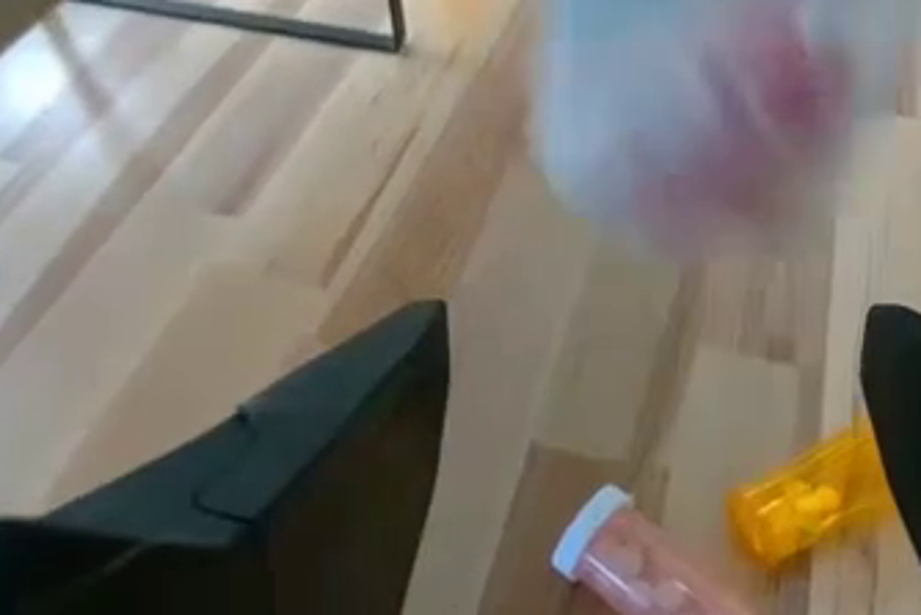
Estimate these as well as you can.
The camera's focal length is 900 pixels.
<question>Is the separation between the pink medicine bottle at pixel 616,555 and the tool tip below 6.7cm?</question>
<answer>no</answer>
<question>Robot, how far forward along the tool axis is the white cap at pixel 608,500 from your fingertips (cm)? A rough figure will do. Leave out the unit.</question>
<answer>10</answer>
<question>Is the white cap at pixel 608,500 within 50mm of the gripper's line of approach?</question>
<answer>no</answer>
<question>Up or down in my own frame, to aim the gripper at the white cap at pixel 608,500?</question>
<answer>down</answer>
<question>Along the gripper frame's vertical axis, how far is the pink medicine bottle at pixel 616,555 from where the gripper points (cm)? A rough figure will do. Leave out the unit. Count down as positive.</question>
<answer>12</answer>
